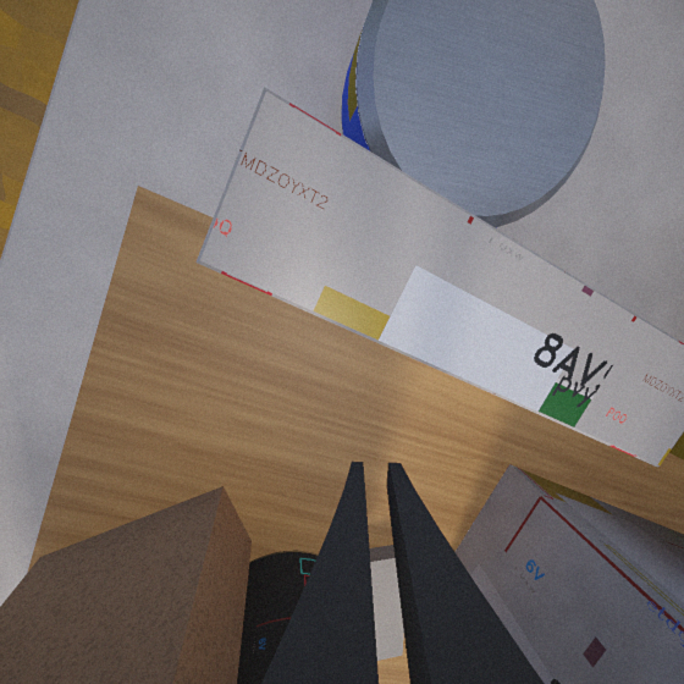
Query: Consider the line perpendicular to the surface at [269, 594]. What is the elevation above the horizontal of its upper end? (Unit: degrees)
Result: 0
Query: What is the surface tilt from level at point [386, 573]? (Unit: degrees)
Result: 0
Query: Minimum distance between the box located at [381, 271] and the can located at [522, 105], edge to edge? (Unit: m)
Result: 0.004
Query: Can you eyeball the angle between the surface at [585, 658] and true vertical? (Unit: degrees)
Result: 0
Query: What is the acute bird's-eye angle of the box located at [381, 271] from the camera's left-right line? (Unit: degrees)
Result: 26
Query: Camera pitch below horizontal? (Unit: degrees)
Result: 73
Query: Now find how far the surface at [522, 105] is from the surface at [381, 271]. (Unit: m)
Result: 0.080
